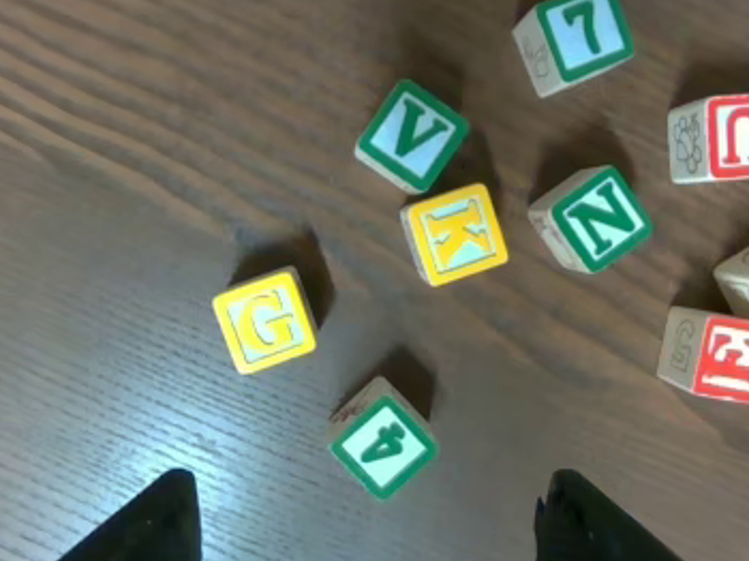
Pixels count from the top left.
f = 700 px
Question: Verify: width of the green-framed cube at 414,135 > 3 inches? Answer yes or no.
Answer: No.

